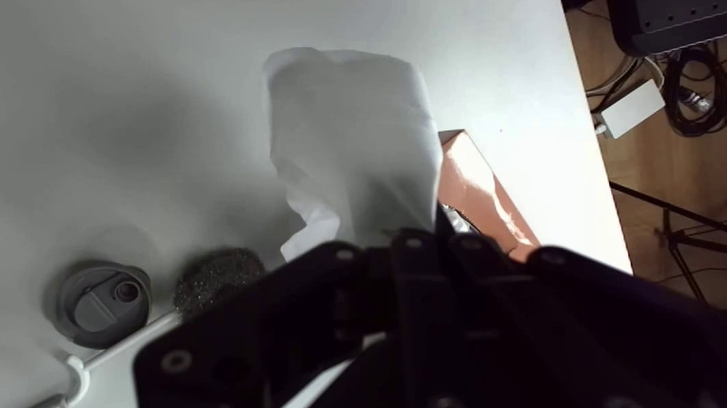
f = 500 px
required jaw opening for the grey lid:
8.6 cm.
the grey lid distance from lens:
48.4 cm.
